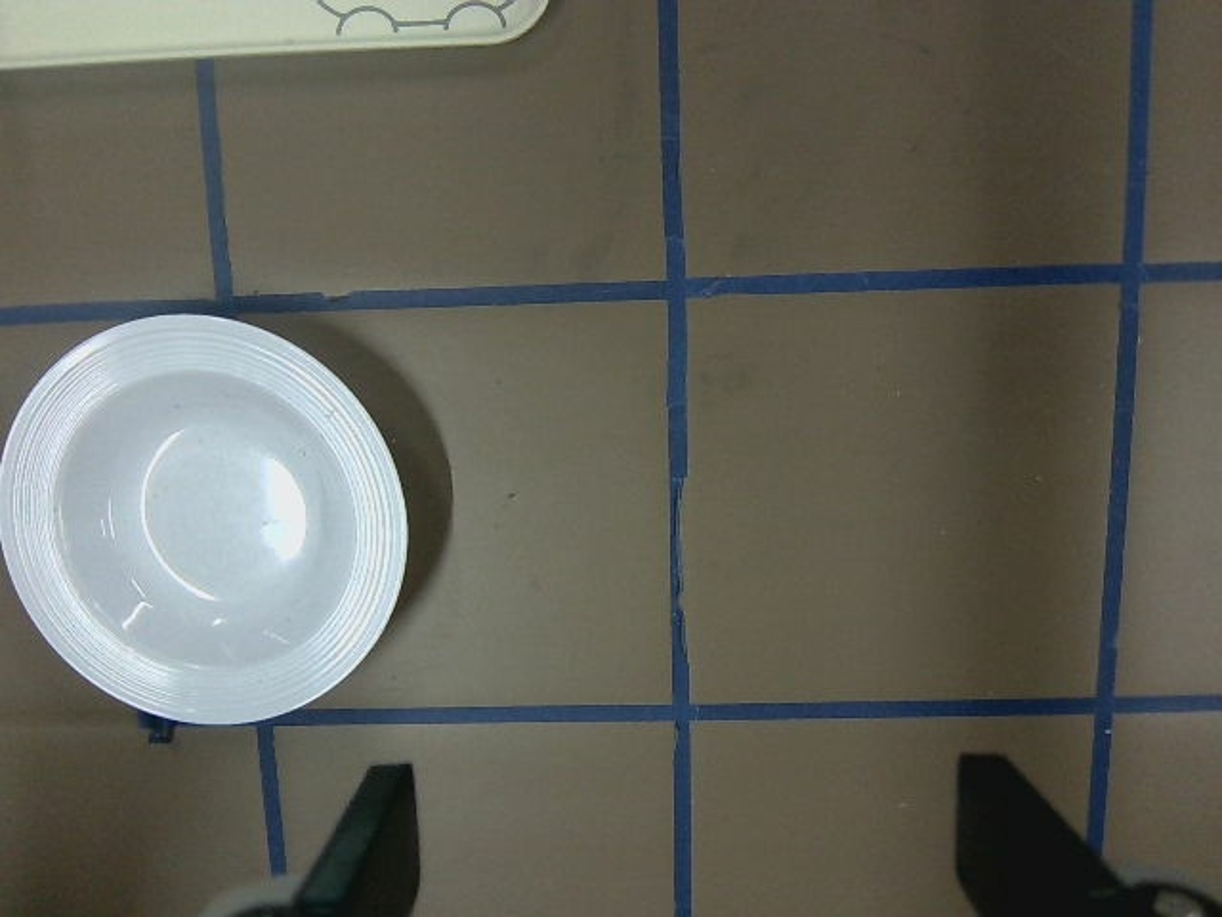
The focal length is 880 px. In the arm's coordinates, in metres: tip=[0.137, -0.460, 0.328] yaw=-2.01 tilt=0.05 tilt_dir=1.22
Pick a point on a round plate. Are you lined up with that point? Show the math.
Round plate: at (205, 516)
Spot straight below the gripper: (668, 504)
Error right in the image ≈ -0.259 m
Error up in the image ≈ -0.004 m
Image right, in the arm's axes = (cos(yaw), sin(yaw)) = (cos(-2.01), sin(-2.01)) = (-0.425, -0.905)
Image up, in the arm's axes = (-sin(yaw), cos(yaw)) = (0.905, -0.425)
Move = error right * image right + error up * image up = -0.259 * (-0.425, -0.905) + (-0.004) * (0.905, -0.425) = (0.106, 0.236) m
New position = tip + move = (0.137, -0.460) + (0.106, 0.236) = (0.243, -0.224) m
Length of the move = sqrt(0.106^2 + 0.236^2) = 0.259 m
Lined up (within 0.02 m)? 0.259 >= 0.02, so no
